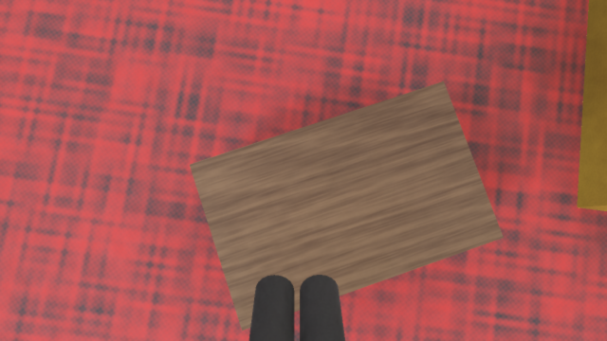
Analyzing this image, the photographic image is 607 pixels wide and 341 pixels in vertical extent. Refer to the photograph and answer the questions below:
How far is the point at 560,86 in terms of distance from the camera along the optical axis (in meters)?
0.208

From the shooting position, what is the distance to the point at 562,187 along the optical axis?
0.203 m

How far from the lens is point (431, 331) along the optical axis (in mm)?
194

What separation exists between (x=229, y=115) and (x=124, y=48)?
0.053m

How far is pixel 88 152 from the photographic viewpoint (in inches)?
7.80

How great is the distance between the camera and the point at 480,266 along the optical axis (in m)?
0.198

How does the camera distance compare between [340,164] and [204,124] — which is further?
[204,124]

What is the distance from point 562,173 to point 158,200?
0.559 feet

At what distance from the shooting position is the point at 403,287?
196mm

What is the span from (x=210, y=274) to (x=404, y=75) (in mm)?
117

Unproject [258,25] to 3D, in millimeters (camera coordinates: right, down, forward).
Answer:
(-19, -63, 207)

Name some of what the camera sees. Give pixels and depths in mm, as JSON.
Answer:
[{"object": "block", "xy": [347, 198], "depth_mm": 156}]

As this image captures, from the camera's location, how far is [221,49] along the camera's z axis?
0.205m

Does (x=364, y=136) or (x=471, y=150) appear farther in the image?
(x=471, y=150)

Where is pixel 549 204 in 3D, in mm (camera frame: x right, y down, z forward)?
(104, 14, 202)

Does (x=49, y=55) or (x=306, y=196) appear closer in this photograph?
(x=306, y=196)

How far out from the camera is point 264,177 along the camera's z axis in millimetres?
156

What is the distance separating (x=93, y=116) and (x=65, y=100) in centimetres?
1.4
